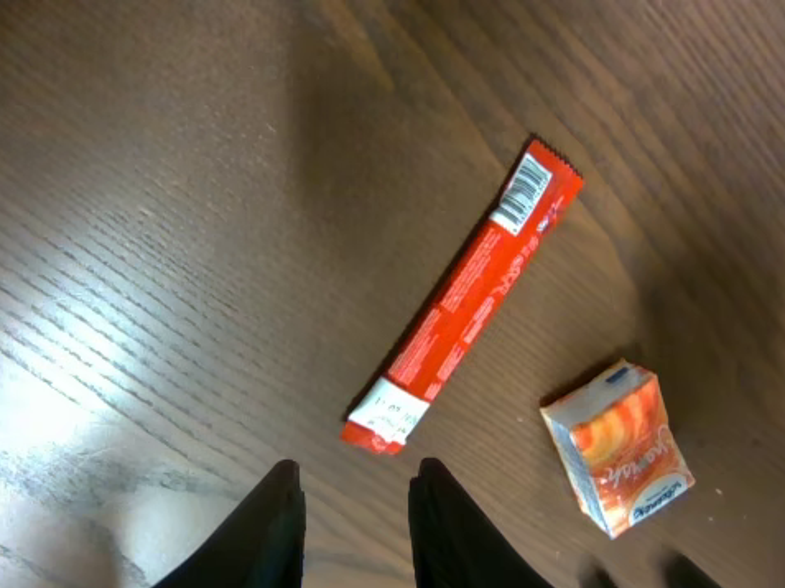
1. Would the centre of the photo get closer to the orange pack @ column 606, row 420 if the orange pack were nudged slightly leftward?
yes
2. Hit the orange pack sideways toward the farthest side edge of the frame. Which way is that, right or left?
left
